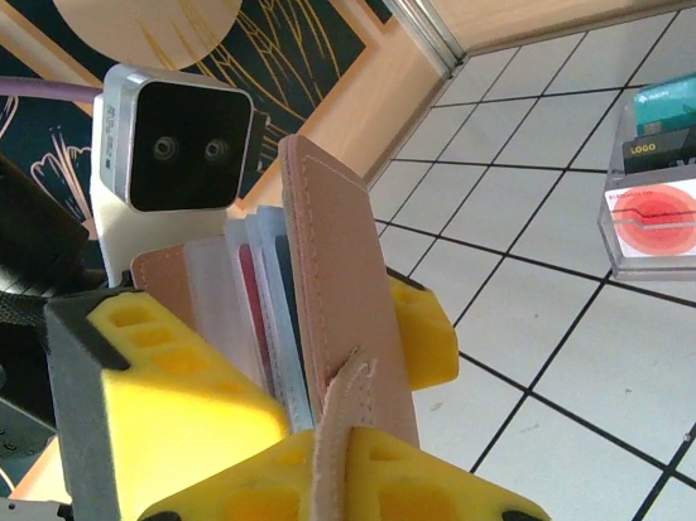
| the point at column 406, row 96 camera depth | 828 mm |
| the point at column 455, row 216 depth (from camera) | 547 mm |
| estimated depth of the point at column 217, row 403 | 96 mm |
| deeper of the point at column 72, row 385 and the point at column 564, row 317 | The point at column 564, row 317 |
